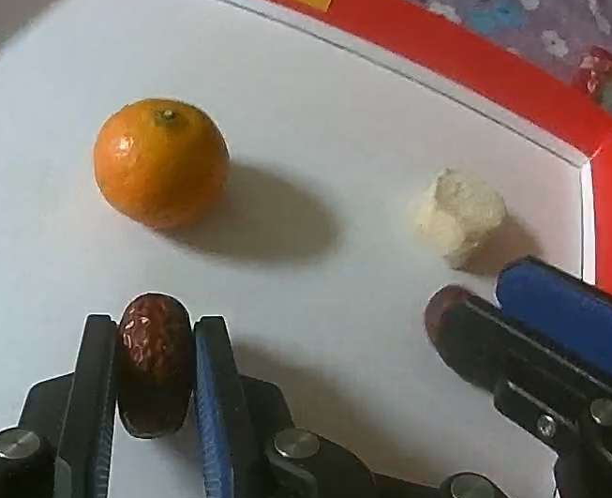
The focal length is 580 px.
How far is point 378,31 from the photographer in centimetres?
20.3

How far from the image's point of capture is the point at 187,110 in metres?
0.134

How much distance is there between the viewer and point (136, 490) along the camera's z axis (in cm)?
11.5

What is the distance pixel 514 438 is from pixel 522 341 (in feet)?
0.154

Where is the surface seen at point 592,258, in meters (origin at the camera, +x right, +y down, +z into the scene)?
(0.104, 0.005, 0.189)

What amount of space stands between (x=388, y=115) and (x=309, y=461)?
0.462 feet

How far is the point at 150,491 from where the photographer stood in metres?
0.115

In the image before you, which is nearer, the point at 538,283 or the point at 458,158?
the point at 538,283

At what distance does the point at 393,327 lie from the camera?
15.4 centimetres

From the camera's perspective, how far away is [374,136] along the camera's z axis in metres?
0.188

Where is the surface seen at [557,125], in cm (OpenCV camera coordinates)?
(10.1, -4.4, 20.8)

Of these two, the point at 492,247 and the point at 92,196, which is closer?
the point at 92,196

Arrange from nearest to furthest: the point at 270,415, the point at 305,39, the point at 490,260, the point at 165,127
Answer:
the point at 270,415, the point at 165,127, the point at 490,260, the point at 305,39

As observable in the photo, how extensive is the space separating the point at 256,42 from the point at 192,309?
105mm

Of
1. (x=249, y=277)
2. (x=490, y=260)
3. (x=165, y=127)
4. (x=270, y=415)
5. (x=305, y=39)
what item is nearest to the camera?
(x=270, y=415)

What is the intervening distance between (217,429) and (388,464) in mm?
65

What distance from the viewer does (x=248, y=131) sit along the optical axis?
173mm

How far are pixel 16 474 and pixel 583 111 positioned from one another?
0.696ft

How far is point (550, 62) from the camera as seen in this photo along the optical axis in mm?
260

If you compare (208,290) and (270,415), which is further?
(208,290)

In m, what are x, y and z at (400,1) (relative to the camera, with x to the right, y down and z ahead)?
(0.037, -0.086, 0.191)

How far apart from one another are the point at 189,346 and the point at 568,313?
0.094m

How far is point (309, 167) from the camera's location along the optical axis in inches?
6.83
